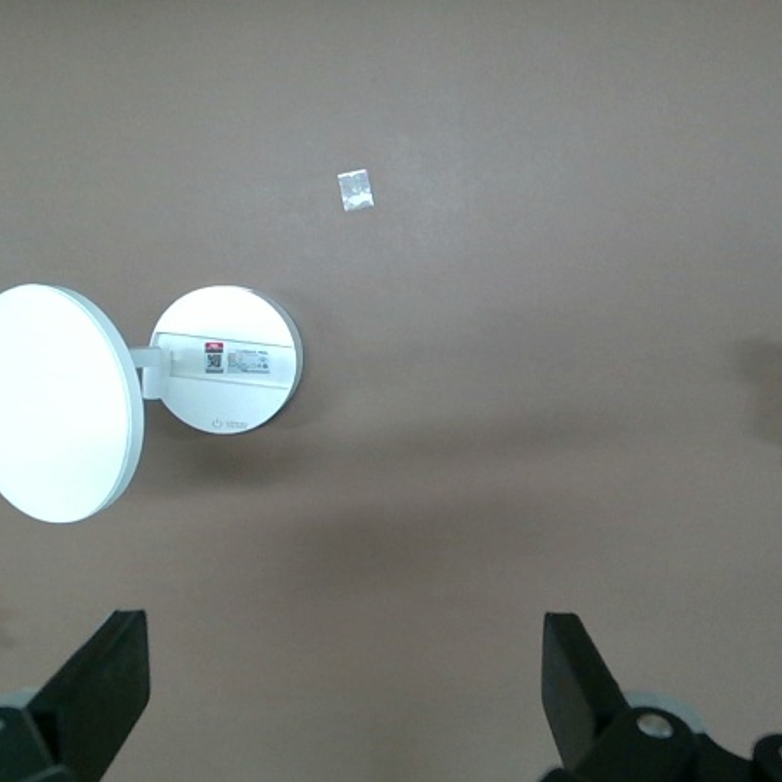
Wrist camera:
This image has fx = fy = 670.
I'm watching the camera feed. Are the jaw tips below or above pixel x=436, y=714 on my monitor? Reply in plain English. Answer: The jaw tips appear above pixel x=436, y=714 in the image.
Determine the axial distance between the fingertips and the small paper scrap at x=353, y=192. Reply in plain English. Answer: Estimated 39.5 centimetres.
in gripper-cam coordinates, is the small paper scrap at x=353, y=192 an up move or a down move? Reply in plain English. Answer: Move the hand up.
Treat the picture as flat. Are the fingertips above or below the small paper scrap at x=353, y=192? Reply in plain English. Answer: The fingertips appear below the small paper scrap at x=353, y=192 in the picture.
